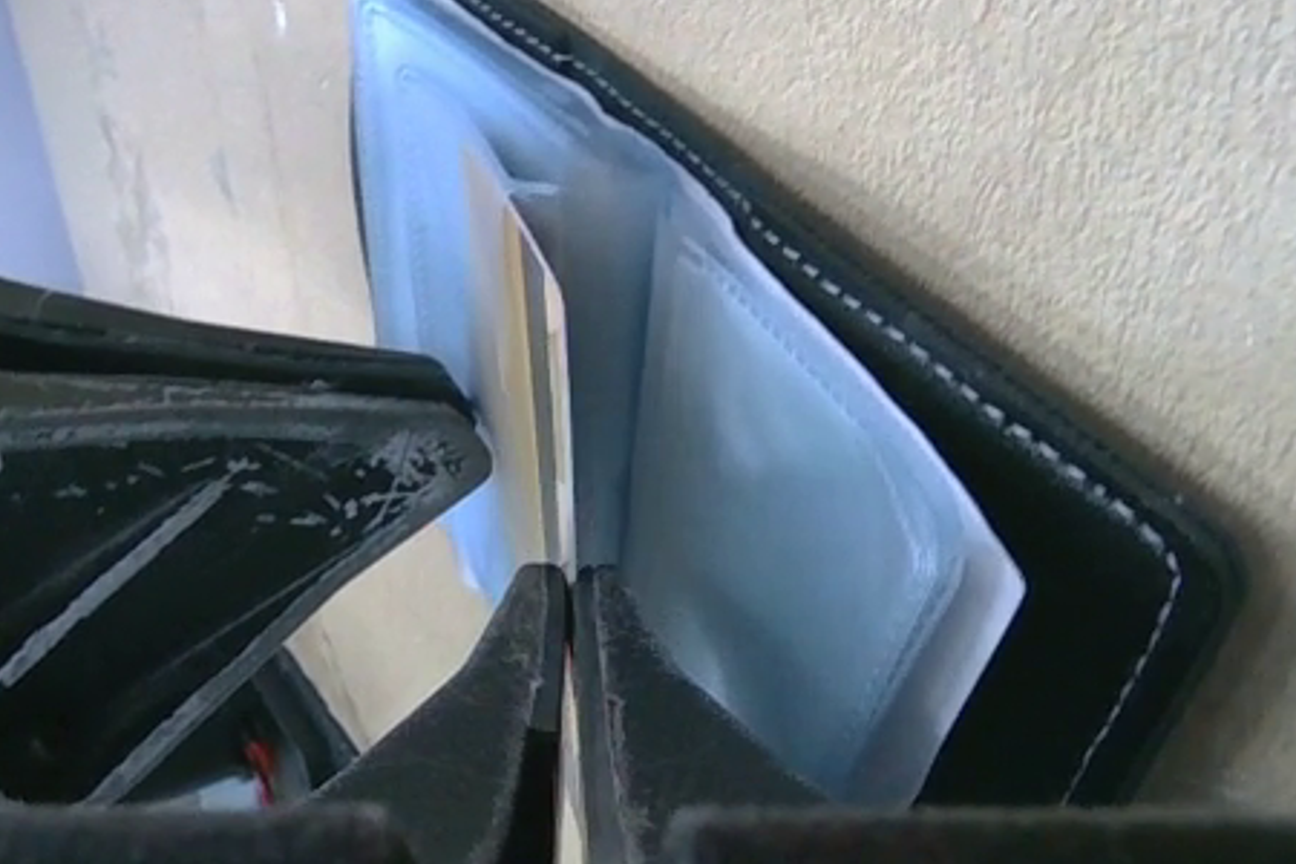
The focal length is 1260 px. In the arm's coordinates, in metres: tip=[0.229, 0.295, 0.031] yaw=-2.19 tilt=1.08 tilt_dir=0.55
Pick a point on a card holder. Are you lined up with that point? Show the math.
Card holder: pixel (845, 583)
Spot straight below the gripper: (673, 551)
Gap right in the picture ≈ 0.031 m
Gap up in the picture ≈ 0.016 m (measured in the arm's xy plane; from this camera angle, the point appears below the landing spot)
Picture right, in the arm's axes = (cos(yaw), sin(yaw)) = (cos(-2.19), sin(-2.19)) = (-0.580, -0.814)
Picture up, in the arm's axes = (-sin(yaw), cos(yaw)) = (0.814, -0.580)
Move = gap right · picture right + gap up · picture up = 0.031 · (-0.580, -0.814) + 0.016 · (0.814, -0.580) = (-0.005, -0.035) m
New position = tip + move = (0.229, 0.295) + (-0.005, -0.035) = (0.224, 0.260) m
Distance to move = √((-0.005)² + (-0.035)²) = 0.035 m
Lined up (within 0.02 m)? 0.035 ≥ 0.02, so no
